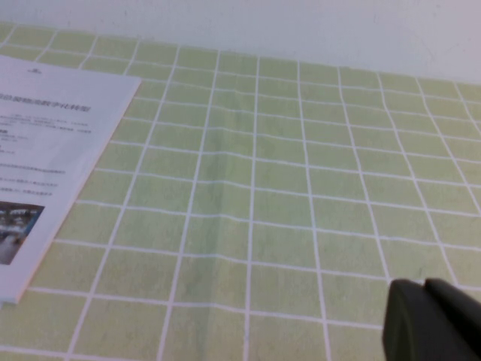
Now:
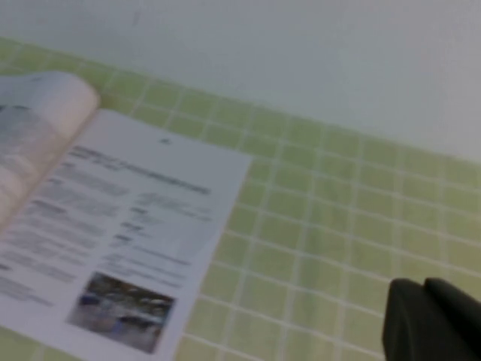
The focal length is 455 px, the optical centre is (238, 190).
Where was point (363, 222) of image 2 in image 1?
[270, 122]
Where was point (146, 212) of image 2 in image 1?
[10, 131]
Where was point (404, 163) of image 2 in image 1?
[301, 77]
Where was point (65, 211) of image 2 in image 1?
out of view
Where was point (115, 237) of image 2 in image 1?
out of view
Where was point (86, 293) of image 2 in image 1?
out of view
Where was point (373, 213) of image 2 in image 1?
[278, 115]
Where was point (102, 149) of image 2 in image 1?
out of view
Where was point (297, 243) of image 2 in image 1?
[202, 144]
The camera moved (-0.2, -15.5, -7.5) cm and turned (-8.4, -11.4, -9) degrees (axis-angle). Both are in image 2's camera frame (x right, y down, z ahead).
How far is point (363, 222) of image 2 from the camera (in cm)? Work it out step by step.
In image 1: (270, 122)
Lens distortion: small
Corrected for the turn = (270, 122) rotated by (8.4, 11.4, 9) degrees = (383, 62)
Parallax in y = 62 - 222 = -160 px
Pixels from centre = 62 - 190 = -128 px
Depth = (focal length * move down - pixels from centre * move ahead) / parallax = (455 * (-15.5) - (-128) * (-7.5)) / (-160) = (-7052.5 - 960) / (-160) = -8012.5 / (-160) = 50.1 cm
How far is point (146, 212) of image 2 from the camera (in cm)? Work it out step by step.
In image 1: (10, 131)
Lens distortion: small
Corrected for the turn = (10, 131) rotated by (8.4, 11.4, 9) degrees = (125, 41)
Parallax in y = 41 - 212 = -171 px
Pixels from centre = 41 - 190 = -149 px
Depth = (focal length * move down - pixels from centre * move ahead) / parallax = (455 * (-15.5) - (-149) * (-7.5)) / (-171) = (-7052.5 - 1117.5) / (-171) = -8170 / (-171) = 47.8 cm
